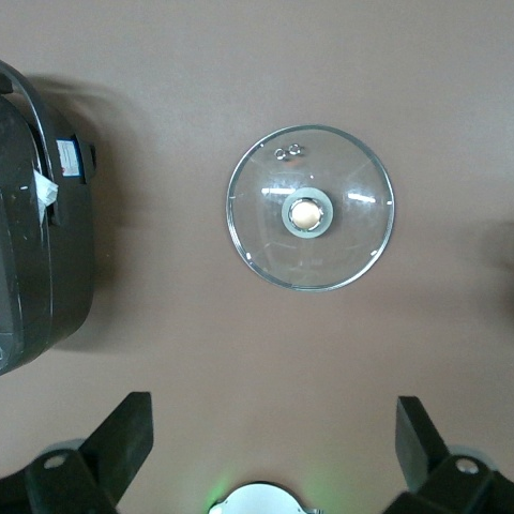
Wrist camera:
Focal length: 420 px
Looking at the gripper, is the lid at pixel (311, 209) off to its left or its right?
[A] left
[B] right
B

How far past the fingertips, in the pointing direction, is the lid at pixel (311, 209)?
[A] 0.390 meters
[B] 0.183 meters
A

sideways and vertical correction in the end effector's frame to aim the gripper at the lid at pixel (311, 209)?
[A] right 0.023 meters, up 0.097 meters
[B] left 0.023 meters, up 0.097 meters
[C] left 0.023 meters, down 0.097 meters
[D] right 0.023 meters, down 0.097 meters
A

